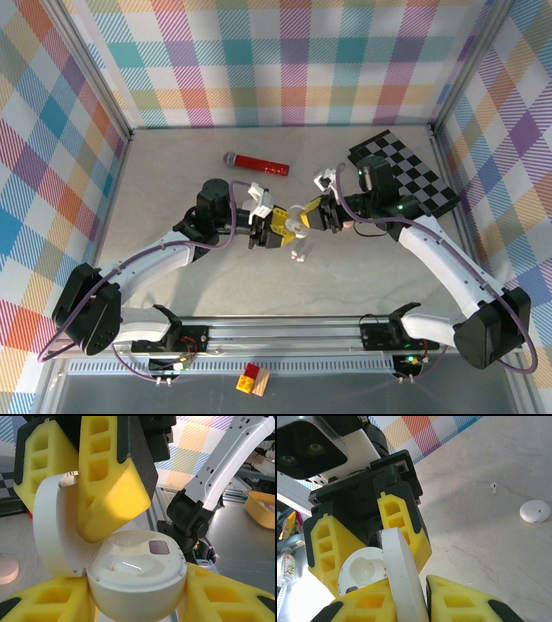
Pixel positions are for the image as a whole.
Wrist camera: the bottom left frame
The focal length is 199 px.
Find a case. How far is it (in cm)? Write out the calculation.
Position in the image: (136, 569)
Edge pixels: (34, 502), (178, 604)
Apparent span = √((178 - 34)² + (604 - 502)²) = 176 px
Physical span ≈ 6.1 cm
Depth = focal length × physical span / apparent span = 199 × 6.1 / 176 = 6.9 cm
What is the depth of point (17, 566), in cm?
33.4
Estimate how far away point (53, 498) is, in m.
0.06
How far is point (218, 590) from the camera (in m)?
0.07
